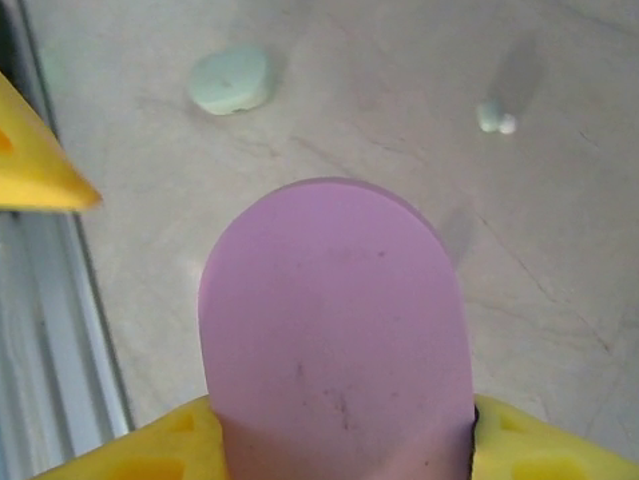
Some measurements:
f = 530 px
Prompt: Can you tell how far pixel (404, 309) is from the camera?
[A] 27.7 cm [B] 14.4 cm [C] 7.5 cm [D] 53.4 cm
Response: [C] 7.5 cm

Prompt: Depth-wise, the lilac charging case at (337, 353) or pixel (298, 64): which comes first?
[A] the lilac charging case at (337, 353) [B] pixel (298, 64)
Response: [A] the lilac charging case at (337, 353)

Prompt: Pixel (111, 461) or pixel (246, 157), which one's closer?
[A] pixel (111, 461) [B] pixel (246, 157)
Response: [A] pixel (111, 461)

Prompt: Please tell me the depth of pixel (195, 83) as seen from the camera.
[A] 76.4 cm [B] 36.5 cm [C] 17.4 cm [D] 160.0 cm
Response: [B] 36.5 cm

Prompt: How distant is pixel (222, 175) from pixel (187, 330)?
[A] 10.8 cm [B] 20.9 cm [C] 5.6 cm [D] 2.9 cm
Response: [A] 10.8 cm

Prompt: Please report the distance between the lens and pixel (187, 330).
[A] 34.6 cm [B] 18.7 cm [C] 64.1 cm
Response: [A] 34.6 cm

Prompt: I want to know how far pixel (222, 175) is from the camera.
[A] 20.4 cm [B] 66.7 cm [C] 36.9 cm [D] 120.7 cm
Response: [C] 36.9 cm

